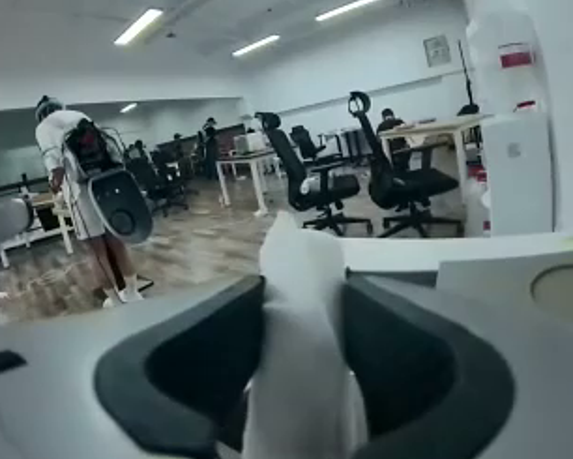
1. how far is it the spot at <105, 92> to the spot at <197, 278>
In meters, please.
~4.33 metres
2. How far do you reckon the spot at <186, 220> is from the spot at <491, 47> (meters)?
~4.04 metres
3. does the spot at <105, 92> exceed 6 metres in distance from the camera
no
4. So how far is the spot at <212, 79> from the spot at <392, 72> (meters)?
~3.60 metres
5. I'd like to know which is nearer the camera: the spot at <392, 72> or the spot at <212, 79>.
the spot at <392, 72>
